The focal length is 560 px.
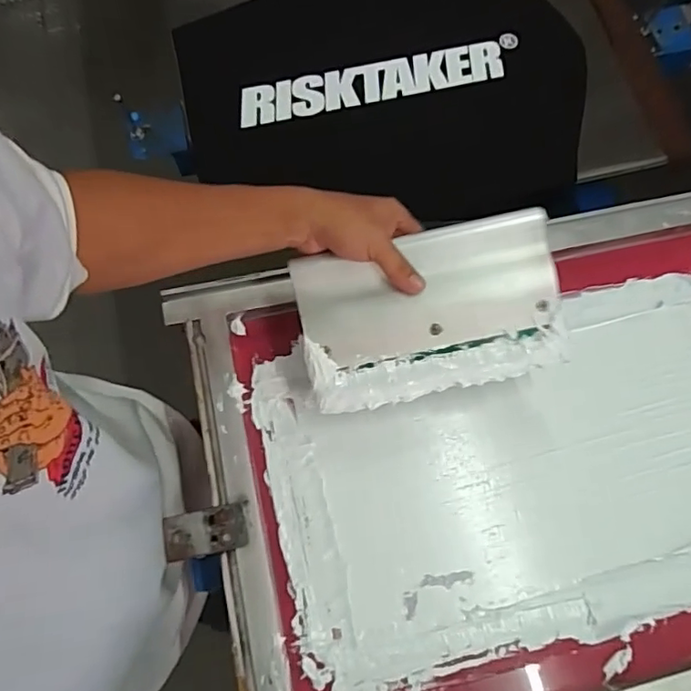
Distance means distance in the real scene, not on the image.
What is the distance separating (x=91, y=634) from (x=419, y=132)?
0.628 m

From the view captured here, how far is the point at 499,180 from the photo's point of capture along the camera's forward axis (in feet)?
2.252

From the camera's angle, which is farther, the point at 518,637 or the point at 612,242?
the point at 612,242

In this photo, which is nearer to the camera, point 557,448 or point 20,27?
point 557,448

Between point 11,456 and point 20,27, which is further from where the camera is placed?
point 20,27

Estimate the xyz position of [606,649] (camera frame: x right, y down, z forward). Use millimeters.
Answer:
(231, 269, 491)

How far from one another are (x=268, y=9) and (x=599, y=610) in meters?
0.799

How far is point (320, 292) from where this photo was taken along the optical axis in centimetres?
49.4

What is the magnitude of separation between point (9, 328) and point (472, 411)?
421 millimetres

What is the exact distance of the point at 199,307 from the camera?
1.834ft

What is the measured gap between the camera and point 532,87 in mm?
712

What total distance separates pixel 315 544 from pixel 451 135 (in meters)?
0.512

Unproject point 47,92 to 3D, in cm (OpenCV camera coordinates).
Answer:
(-102.4, -87.1, 194.1)

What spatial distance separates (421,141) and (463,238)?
0.266 metres

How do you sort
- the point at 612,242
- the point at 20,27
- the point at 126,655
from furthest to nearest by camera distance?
the point at 20,27 → the point at 612,242 → the point at 126,655

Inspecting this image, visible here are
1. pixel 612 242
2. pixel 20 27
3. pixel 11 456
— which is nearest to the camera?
pixel 11 456

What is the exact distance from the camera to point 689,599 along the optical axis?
50.6 cm

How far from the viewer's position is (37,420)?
265 mm

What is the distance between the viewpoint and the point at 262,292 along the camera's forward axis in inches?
22.45

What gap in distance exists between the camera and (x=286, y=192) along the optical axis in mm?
466

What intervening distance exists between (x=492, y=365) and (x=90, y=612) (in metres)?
0.363

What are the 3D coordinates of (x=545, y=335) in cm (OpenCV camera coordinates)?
(18.1, -0.9, 50.4)

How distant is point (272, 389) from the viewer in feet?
1.833
